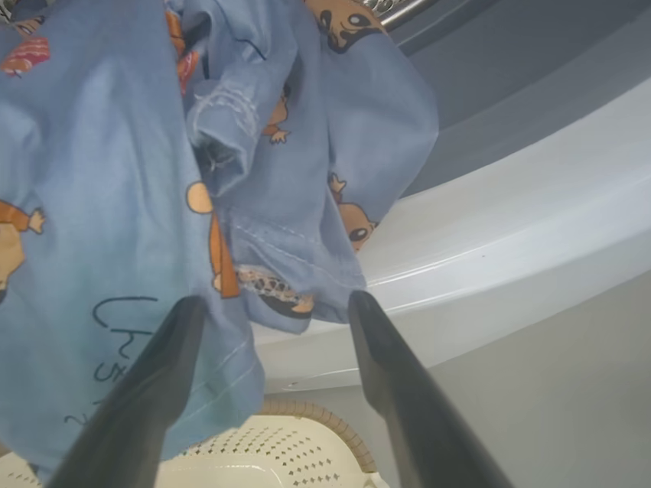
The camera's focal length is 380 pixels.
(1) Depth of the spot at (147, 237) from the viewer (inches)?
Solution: 3.8
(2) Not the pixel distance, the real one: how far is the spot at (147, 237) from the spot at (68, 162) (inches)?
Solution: 1.1
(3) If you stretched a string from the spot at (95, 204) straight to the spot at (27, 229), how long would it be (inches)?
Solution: 0.8
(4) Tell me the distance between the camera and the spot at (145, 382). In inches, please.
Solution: 2.7
